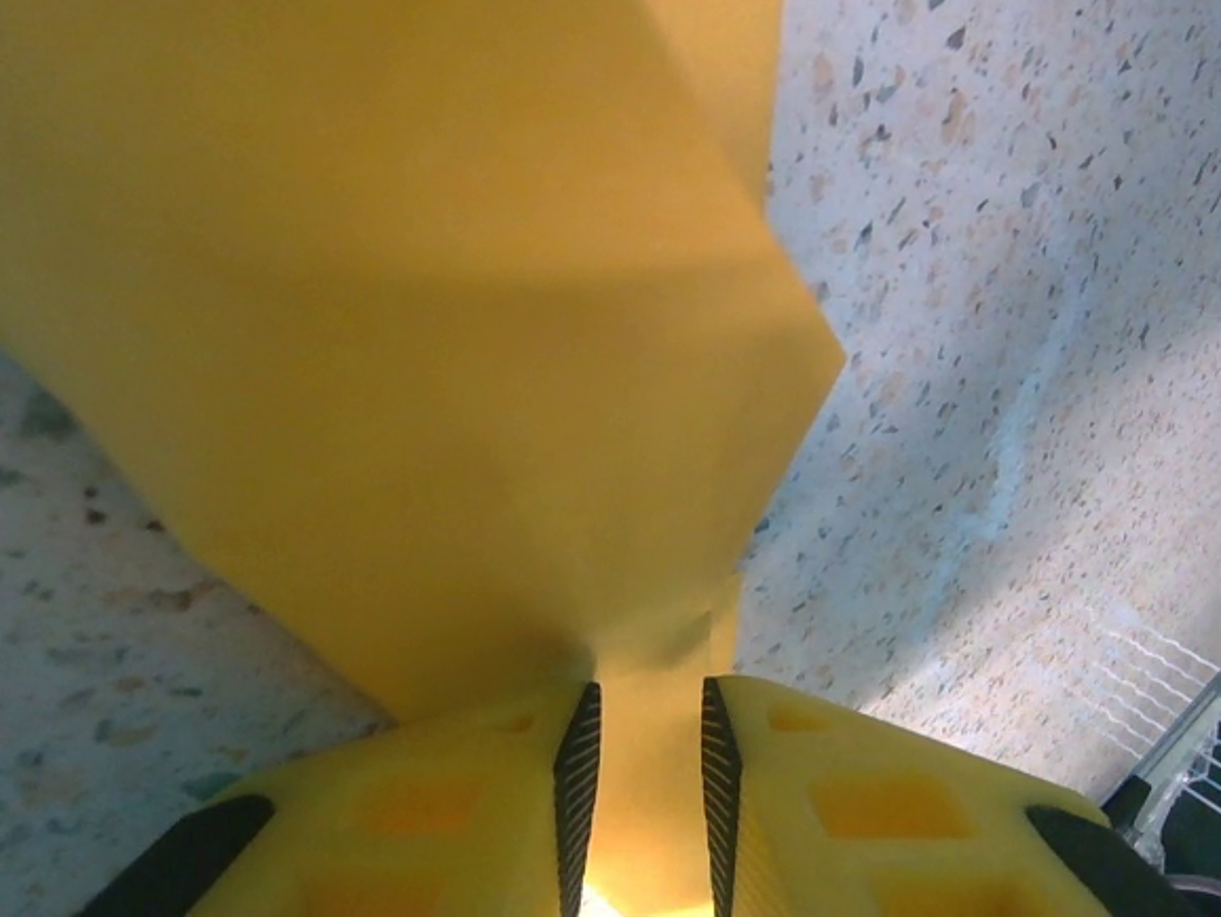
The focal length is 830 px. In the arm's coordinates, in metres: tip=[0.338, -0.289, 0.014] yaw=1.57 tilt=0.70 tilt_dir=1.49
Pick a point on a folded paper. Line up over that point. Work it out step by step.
Folded paper: pixel (381, 284)
Going straight down, the gripper lands at: (627, 694)
Offset right in the picture ≈ -0.021 m
Offset up in the picture ≈ 0.055 m
Picture right, in the arm's axes = (cos(yaw), sin(yaw)) = (cos(1.57), sin(1.57)) = (0.001, 1.000)
Picture up, in the arm's axes = (-sin(yaw), cos(yaw)) = (-1.000, 0.001)
Move = offset right × picture right + offset up × picture up = -0.021 × (0.001, 1.000) + 0.055 × (-1.000, 0.001) = (-0.055, -0.021) m
New position = tip + move = (0.338, -0.289) + (-0.055, -0.021) = (0.283, -0.310) m
Distance to move = √((-0.055)² + (-0.021)²) = 0.059 m
Lined up already (within 0.02 m)? 0.059 ≥ 0.02, so no
